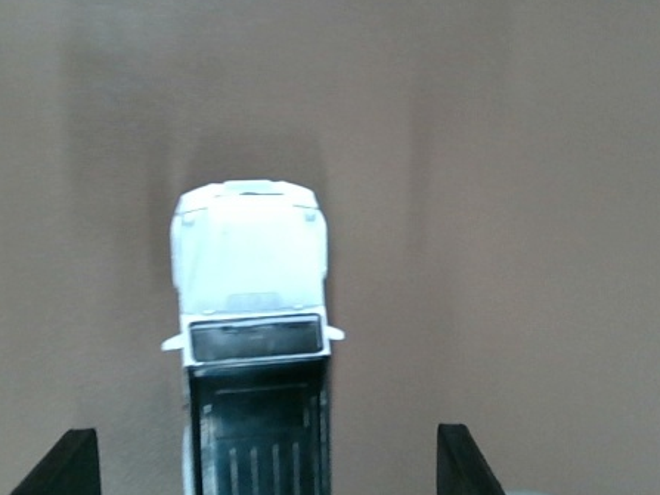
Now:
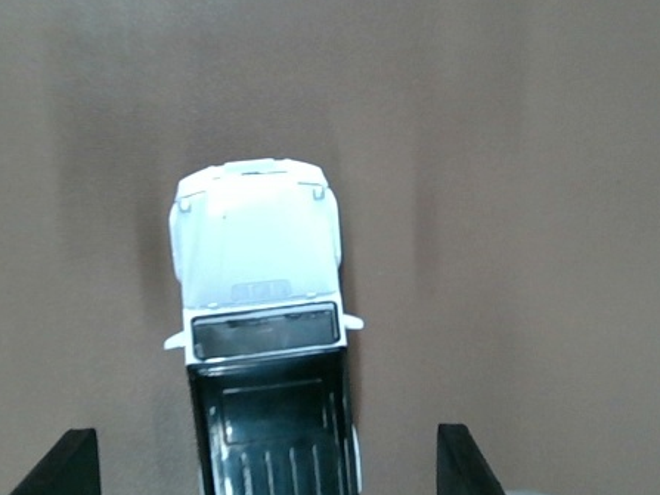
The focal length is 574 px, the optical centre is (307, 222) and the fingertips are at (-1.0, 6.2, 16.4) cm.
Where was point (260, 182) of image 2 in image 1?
[257, 202]
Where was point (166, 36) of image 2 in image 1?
[176, 58]
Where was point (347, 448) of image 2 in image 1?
[324, 444]
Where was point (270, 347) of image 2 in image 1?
[260, 353]
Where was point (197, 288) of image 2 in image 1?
[195, 296]
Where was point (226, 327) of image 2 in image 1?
[221, 332]
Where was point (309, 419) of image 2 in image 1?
[291, 419]
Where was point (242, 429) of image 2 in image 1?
[232, 426]
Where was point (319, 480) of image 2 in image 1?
[297, 474]
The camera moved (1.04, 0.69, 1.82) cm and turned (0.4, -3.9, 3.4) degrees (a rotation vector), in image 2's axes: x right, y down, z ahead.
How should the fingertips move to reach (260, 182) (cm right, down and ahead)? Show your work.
Same point in image 1: (257, 202)
Lens distortion: small
Corrected for the turn = (257, 202) rotated by (-0.4, 3.9, -3.4) degrees = (295, 208)
Shift in x = 295 - 260 = 35 px
Pixels from centre = 295 - 307 = -12 px
Depth = (focal length × move right - pixels from centre × move ahead) / shift = (574 × 1.04 - (-12) × 1.82) / 35 = (596.96 - (-21.84)) / 35 = 618.8 / 35 = 17.7 cm
Right of the camera = (x - centre x) × depth / focal length = (260 - 307) × 17.7 / 574 = -1.4 cm
Down from the camera = (y - centre y) × depth / focal length = (182 - 222) × 17.7 / 574 = -1.2 cm
From the fingertips = (right, down, depth) - fingertips = (-1.4, -1.2, 17.7) - (-1.0, 6.2, 16.4) = (-0.4, -7.4, 1.3) cm
Between the fingers? no
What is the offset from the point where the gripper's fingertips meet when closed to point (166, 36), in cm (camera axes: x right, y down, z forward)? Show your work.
Same point in image 1: (176, 58)
Lens distortion: small
Corrected for the turn = (176, 58) rotated by (-0.4, 3.9, -3.4) degrees = (208, 71)
Shift in x = 208 - 166 = 42 px
Pixels from centre = 208 - 307 = -99 px
Depth = (focal length × move right - pixels from centre × move ahead) / shift = (574 × 1.04 - (-99) × 1.82) / 42 = (596.96 - (-180.18)) / 42 = 777.14 / 42 = 18.5 cm
Right of the camera = (x - centre x) × depth / focal length = (166 - 307) × 18.5 / 574 = -4.5 cm
Down from the camera = (y - centre y) × depth / focal length = (36 - 222) × 18.5 / 574 = -6.0 cm
From the fingertips = (right, down, depth) - fingertips = (-4.5, -6.0, 18.5) - (-1.0, 6.2, 16.4) = (-3.5, -12.2, 2.1) cm
Between the fingers? no
